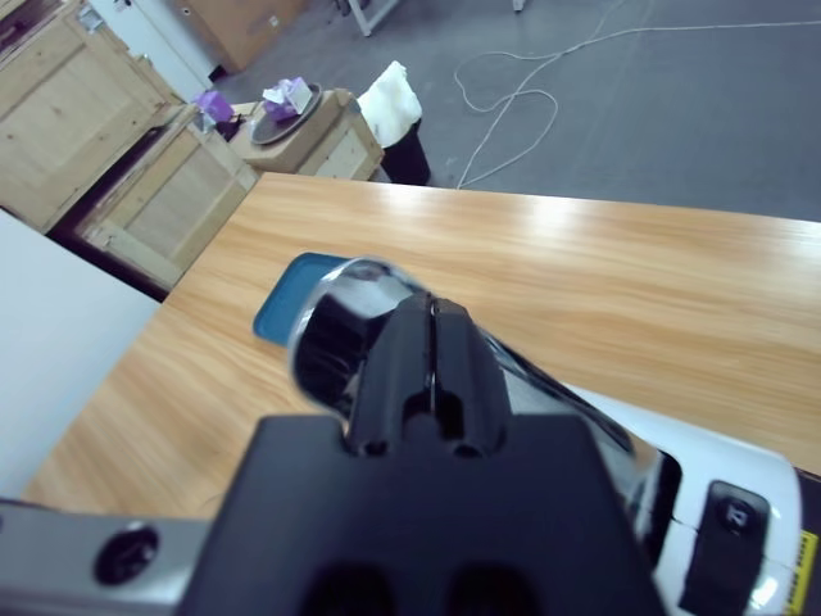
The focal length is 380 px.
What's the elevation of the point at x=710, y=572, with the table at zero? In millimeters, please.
Its height is 218 mm.
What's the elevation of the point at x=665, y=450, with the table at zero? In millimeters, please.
Its height is 214 mm.
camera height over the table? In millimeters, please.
The camera is at 402 mm.
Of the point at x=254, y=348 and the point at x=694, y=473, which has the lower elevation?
It's the point at x=254, y=348.
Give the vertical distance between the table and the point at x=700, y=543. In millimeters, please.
It's 218 mm up.
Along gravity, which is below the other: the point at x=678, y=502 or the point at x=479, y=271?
It's the point at x=479, y=271.
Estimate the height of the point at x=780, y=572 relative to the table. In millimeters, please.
It's 219 mm up.
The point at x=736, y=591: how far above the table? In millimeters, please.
Its height is 218 mm.
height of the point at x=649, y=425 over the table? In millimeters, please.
It's 205 mm up.
